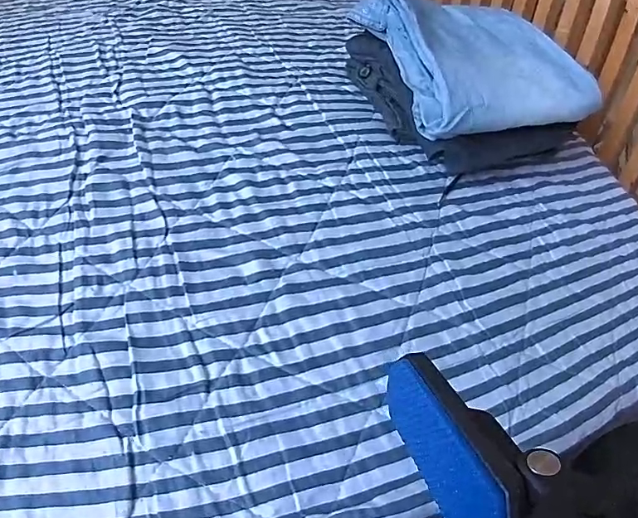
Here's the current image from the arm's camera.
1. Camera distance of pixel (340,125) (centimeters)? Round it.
Its depth is about 58 centimetres.
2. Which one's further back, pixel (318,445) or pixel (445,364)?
Pixel (445,364).
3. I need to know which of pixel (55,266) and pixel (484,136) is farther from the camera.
Pixel (484,136) is further away.
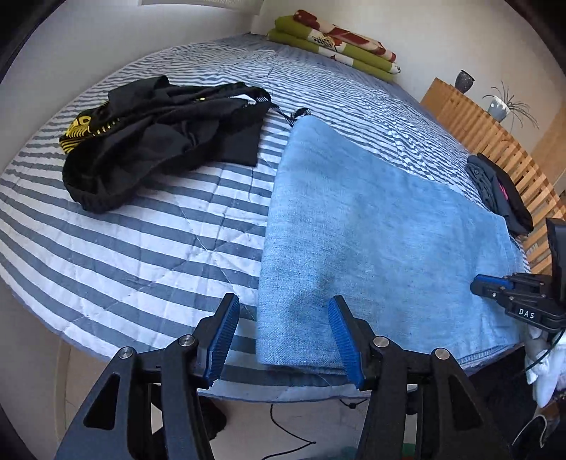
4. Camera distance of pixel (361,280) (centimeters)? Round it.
Its depth is about 14 centimetres.
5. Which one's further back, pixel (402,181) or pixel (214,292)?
Pixel (402,181).
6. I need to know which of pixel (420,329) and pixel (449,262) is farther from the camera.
Pixel (449,262) is further away.
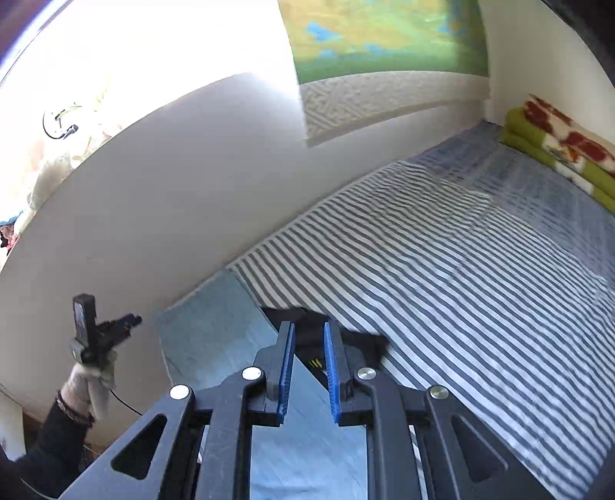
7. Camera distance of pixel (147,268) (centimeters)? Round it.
Its depth is about 48 centimetres.
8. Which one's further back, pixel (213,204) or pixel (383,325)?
Pixel (213,204).
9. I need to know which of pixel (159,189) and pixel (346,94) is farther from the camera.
Pixel (346,94) is further away.
